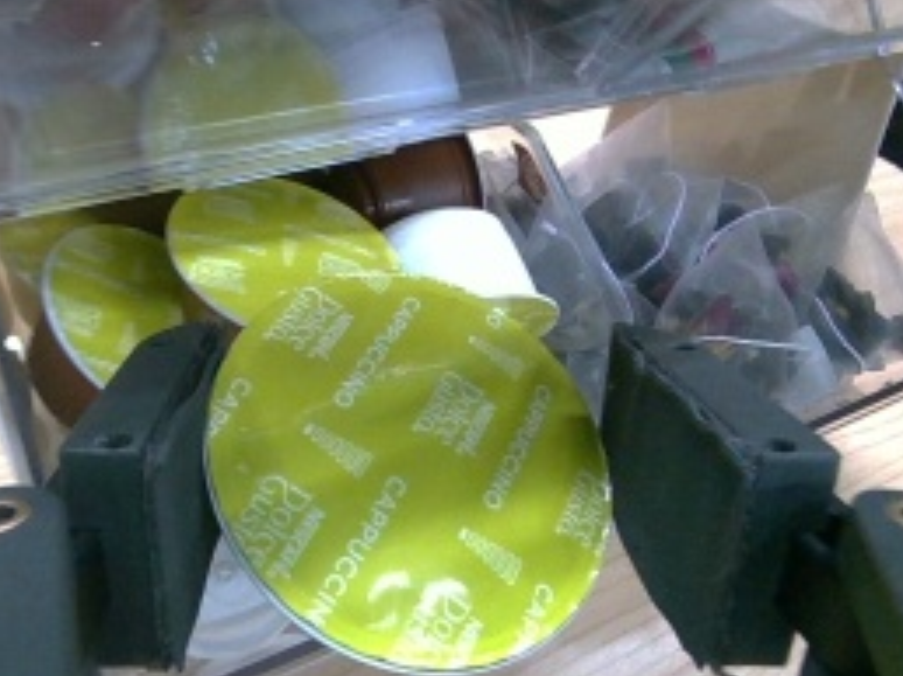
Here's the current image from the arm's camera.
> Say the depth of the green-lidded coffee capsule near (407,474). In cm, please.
Somewhere near 8 centimeters.
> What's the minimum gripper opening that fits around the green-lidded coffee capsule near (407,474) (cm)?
About 5 centimeters.
